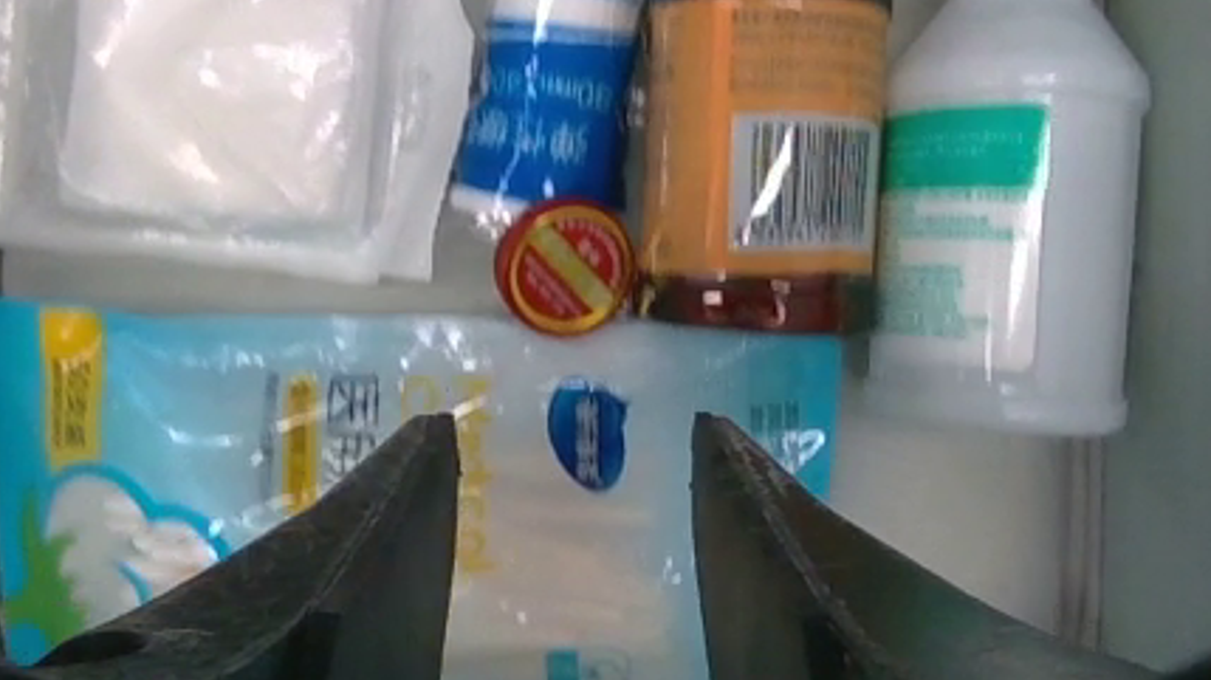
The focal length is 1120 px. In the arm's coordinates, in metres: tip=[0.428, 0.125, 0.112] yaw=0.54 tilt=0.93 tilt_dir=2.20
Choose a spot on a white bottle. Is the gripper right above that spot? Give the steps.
White bottle: at (1011, 167)
Going straight down, the gripper lands at: (614, 417)
Error right in the picture ≈ 0.068 m
Error up in the picture ≈ 0.043 m
Picture right, in the arm's axes = (cos(yaw), sin(yaw)) = (cos(0.54), sin(0.54)) = (0.858, 0.514)
Picture up, in the arm's axes = (-sin(yaw), cos(yaw)) = (-0.514, 0.858)
Move = error right × picture right + error up × picture up = 0.068 × (0.858, 0.514) + 0.043 × (-0.514, 0.858) = (0.036, 0.072) m
New position = tip + move = (0.428, 0.125) + (0.036, 0.072) = (0.464, 0.197) m
Length of the move = √(0.036² + 0.072²) = 0.080 m
Lined up (within 0.02 m)? 0.080 ≥ 0.02, so no
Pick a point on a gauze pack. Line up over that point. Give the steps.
Gauze pack: at (207, 23)
Going straight down, the gripper lands at: (614, 417)
Error right in the picture ≈ -0.082 m
Error up in the picture ≈ 0.079 m
Picture right, in the arm's axes = (cos(yaw), sin(yaw)) = (cos(0.54), sin(0.54)) = (0.858, 0.514)
Picture up, in the arm's axes = (-sin(yaw), cos(yaw)) = (-0.514, 0.858)
Move = error right × picture right + error up × picture up = -0.082 × (0.858, 0.514) + 0.079 × (-0.514, 0.858) = (-0.111, 0.026) m
New position = tip + move = (0.428, 0.125) + (-0.111, 0.026) = (0.317, 0.151) m
Length of the move = √((-0.111)² + 0.026²) = 0.114 m
Lined up already (within 0.02 m)? 0.114 ≥ 0.02, so no
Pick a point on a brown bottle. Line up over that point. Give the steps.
Brown bottle: at (772, 80)
Going straight down, the gripper lands at: (614, 417)
Error right in the picture ≈ 0.028 m
Error up in the picture ≈ 0.059 m
Picture right, in the arm's axes = (cos(yaw), sin(yaw)) = (cos(0.54), sin(0.54)) = (0.858, 0.514)
Picture up, in the arm's axes = (-sin(yaw), cos(yaw)) = (-0.514, 0.858)
Move = error right × picture right + error up × picture up = 0.028 × (0.858, 0.514) + 0.059 × (-0.514, 0.858) = (-0.006, 0.065) m
New position = tip + move = (0.428, 0.125) + (-0.006, 0.065) = (0.422, 0.190) m
Length of the move = √((-0.006)² + 0.065²) = 0.065 m
Lined up already (within 0.02 m)? 0.065 ≥ 0.02, so no
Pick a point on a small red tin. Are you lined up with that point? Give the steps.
Small red tin: at (563, 269)
Going straight down, the gripper lands at: (614, 417)
Error right in the picture ≈ -0.009 m
Error up in the picture ≈ 0.028 m
Picture right, in the arm's axes = (cos(yaw), sin(yaw)) = (cos(0.54), sin(0.54)) = (0.858, 0.514)
Picture up, in the arm's axes = (-sin(yaw), cos(yaw)) = (-0.514, 0.858)
Move = error right × picture right + error up × picture up = -0.009 × (0.858, 0.514) + 0.028 × (-0.514, 0.858) = (-0.022, 0.019) m
New position = tip + move = (0.428, 0.125) + (-0.022, 0.019) = (0.406, 0.144) m
Length of the move = √((-0.022)² + 0.019²) = 0.029 m
Lined up (within 0.02 m)? 0.029 ≥ 0.02, so no
